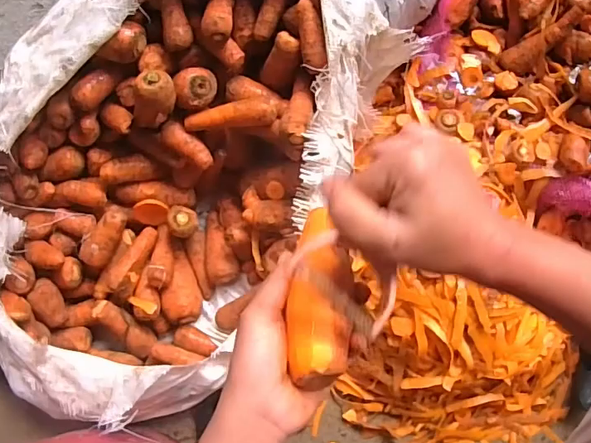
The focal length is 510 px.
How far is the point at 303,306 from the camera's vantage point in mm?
324

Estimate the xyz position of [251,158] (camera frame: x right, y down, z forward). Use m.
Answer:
(-0.074, -0.109, 0.863)

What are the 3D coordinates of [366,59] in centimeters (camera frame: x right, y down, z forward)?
(9.9, -23.8, 70.7)

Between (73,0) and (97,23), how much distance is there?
90mm

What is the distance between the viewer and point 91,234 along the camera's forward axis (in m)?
0.80

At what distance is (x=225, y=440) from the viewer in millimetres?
292

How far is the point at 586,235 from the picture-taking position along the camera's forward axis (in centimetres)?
75.4

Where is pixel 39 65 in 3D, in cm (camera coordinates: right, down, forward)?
(-38.5, -25.3, 68.2)

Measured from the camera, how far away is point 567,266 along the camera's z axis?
26.0 centimetres

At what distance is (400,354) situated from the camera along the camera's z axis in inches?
27.89

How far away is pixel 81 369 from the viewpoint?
0.72 meters

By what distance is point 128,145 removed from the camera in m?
0.82

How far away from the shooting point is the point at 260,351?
1.009 ft
